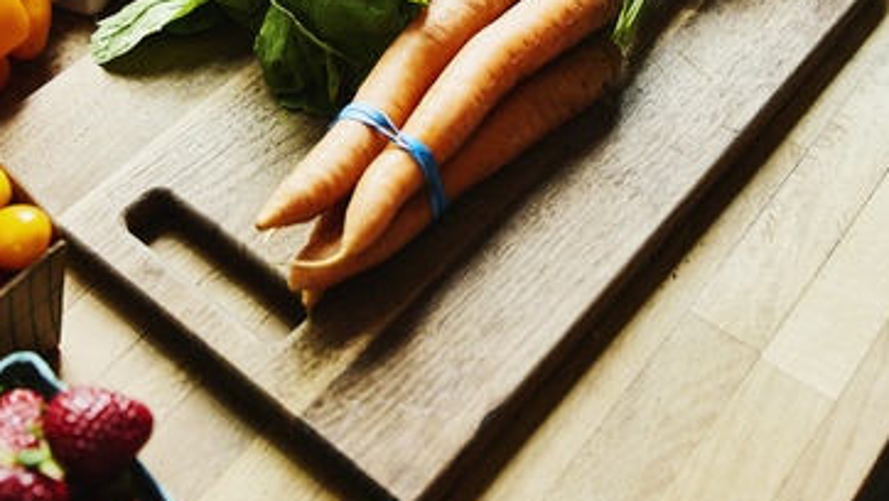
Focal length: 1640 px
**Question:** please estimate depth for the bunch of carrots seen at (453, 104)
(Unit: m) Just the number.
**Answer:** 0.69

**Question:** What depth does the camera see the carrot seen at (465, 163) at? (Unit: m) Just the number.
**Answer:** 0.69

